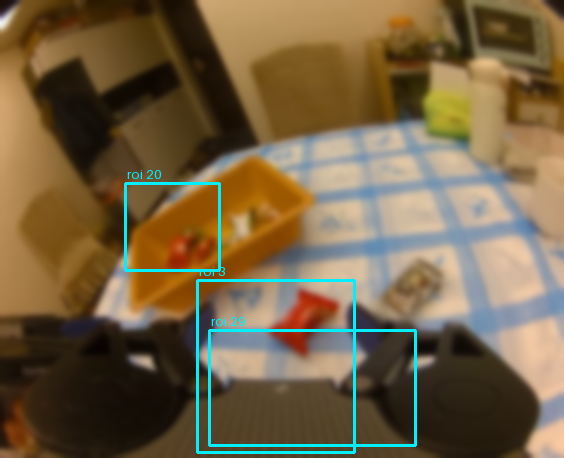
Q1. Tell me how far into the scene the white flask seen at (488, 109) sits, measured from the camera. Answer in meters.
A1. 0.280

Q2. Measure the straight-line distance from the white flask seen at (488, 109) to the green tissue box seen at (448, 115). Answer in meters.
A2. 0.121

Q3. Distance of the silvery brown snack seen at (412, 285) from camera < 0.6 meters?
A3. Yep.

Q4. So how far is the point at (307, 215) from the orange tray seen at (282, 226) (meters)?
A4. 0.086

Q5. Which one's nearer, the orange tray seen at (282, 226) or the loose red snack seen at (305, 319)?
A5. loose red snack

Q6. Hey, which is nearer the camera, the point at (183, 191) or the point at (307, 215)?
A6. point at (307, 215)

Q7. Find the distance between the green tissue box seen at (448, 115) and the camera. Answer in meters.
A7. 0.394

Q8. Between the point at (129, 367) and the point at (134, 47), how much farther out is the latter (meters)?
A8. 1.742

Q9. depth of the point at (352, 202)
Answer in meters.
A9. 0.390

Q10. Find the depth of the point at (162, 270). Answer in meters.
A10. 0.419

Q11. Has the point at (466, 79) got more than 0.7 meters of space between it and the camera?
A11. Nope.

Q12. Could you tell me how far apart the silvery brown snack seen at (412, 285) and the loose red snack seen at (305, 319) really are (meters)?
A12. 0.114

